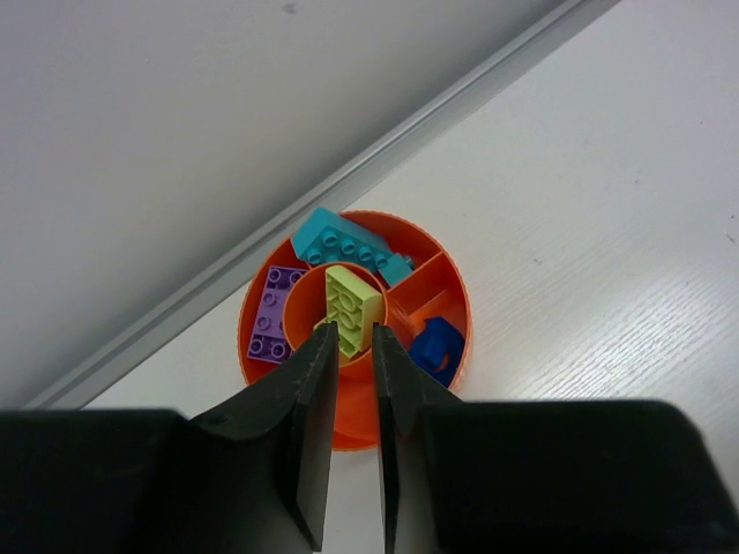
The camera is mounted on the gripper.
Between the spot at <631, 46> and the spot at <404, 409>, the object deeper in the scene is the spot at <631, 46>.
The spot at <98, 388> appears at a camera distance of 0.421 metres.
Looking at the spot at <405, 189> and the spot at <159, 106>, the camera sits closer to the spot at <159, 106>.
